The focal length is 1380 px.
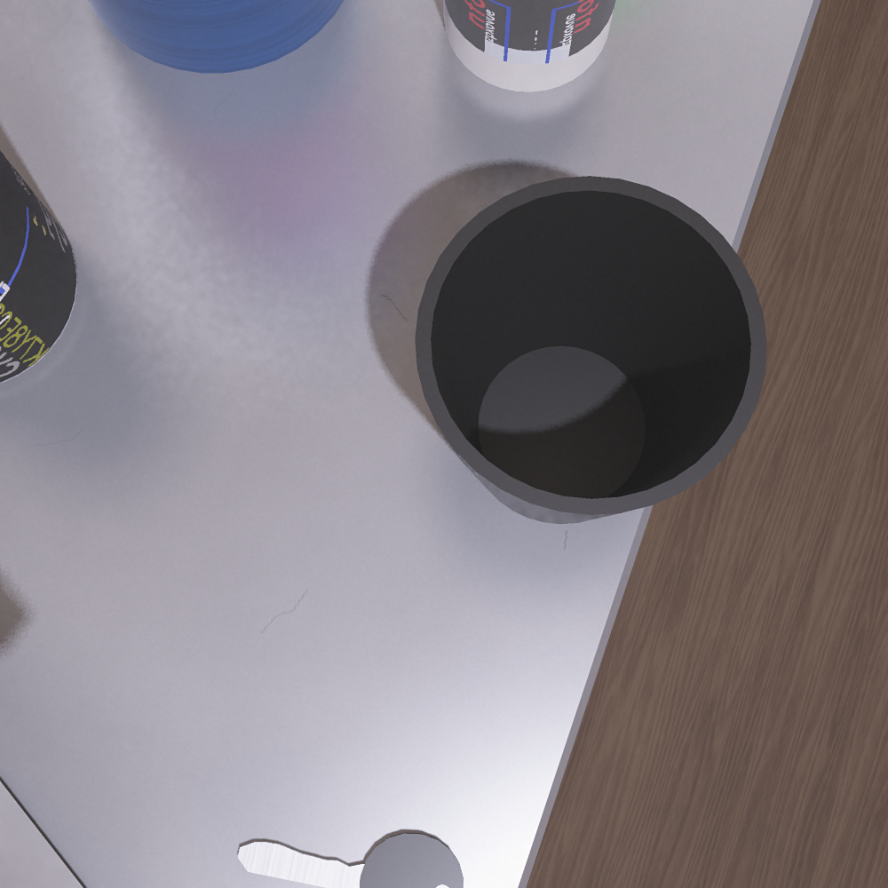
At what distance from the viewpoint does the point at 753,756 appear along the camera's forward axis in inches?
39.44

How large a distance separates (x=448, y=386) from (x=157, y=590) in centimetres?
9.7

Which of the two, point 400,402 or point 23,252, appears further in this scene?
point 400,402

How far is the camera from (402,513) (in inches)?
13.16

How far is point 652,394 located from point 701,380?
0.116 ft

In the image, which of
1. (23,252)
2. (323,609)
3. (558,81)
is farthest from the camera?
(558,81)

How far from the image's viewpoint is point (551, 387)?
0.336 m

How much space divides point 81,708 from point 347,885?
0.075 m

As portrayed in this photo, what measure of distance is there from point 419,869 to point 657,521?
0.743 m

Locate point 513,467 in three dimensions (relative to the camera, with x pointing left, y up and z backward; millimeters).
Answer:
(-17, -6, -332)

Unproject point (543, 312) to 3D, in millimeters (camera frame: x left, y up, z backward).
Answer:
(-23, 30, -318)

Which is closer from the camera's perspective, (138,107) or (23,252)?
(23,252)

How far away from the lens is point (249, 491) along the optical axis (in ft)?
1.102

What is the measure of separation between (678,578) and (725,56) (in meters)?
0.708

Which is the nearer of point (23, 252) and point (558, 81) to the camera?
point (23, 252)

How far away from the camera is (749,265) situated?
1.078 m

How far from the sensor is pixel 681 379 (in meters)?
0.304

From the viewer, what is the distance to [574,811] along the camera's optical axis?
0.995 meters

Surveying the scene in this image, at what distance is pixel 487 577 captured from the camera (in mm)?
331

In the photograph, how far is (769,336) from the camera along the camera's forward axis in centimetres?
106.6

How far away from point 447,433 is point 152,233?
0.425 ft

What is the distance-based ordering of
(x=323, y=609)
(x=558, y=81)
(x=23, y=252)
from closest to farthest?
(x=23, y=252)
(x=323, y=609)
(x=558, y=81)

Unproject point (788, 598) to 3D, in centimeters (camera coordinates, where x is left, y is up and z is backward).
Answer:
(-25.7, -11.5, -102.5)
